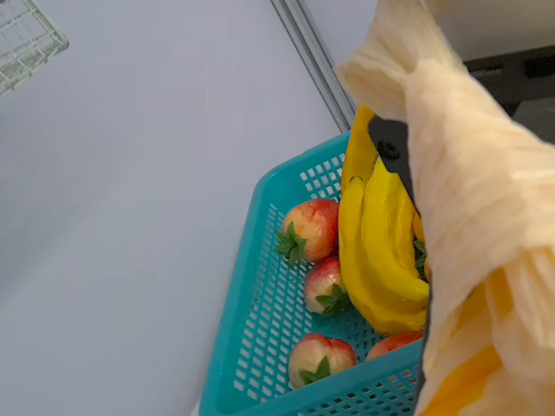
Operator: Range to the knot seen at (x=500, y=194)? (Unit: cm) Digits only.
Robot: 7.2
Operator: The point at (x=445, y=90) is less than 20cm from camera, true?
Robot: Yes
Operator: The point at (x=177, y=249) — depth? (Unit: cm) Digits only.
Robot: 60.8
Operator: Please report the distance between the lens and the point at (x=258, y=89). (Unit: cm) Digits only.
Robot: 73.8
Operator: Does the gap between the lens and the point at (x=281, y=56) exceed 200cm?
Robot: No
